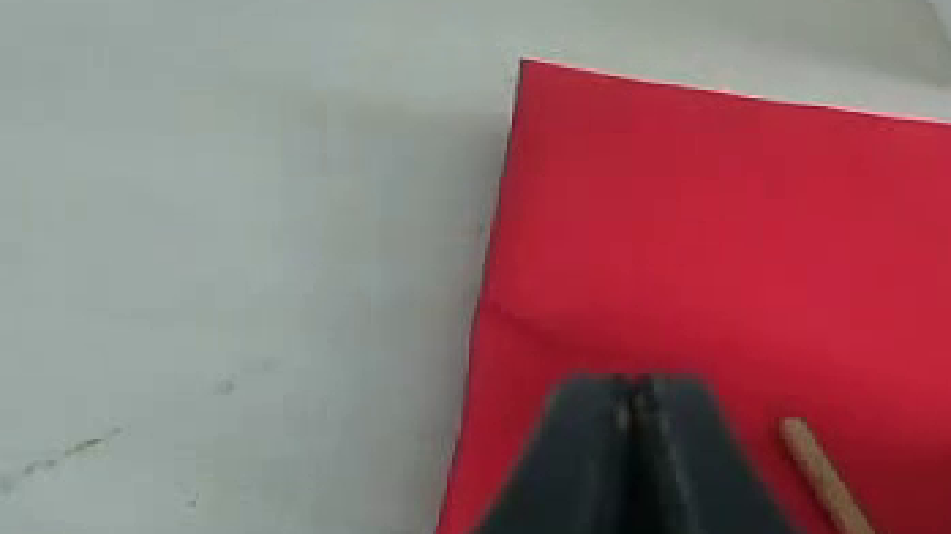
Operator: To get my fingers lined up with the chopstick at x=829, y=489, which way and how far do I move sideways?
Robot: right 47 mm
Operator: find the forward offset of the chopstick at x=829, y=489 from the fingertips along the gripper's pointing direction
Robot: 173 mm
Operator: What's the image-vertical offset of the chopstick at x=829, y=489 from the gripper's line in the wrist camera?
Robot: down 127 mm
